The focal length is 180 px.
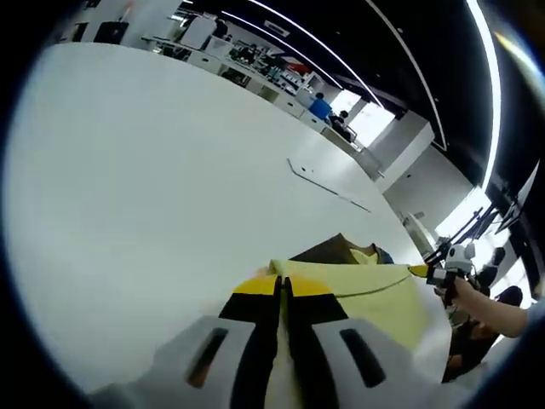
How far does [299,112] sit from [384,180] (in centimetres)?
292.2

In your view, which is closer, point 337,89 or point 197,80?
point 197,80

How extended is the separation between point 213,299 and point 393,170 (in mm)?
4562

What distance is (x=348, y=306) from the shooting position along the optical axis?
0.145 m

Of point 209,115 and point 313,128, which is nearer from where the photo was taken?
point 209,115

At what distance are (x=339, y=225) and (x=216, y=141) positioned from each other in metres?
0.226

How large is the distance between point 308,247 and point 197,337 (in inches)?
6.21

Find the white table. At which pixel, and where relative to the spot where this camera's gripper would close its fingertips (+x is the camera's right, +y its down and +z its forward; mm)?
(128, 170), offset (-130, -75, -13)

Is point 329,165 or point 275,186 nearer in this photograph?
point 275,186

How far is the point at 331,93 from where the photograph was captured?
6.046 m

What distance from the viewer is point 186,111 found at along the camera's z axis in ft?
0.785

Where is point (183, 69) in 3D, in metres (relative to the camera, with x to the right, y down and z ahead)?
(-0.333, -0.445, 0.424)

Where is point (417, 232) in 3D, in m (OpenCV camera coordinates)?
(1.634, 0.388, 1.662)

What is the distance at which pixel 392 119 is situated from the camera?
418.8cm

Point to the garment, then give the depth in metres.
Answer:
[366,294], 0.173 metres

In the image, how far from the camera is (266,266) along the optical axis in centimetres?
14.2

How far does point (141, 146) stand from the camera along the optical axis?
0.453ft

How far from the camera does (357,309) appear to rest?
14.8 cm

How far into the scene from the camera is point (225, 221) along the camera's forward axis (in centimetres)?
14.8
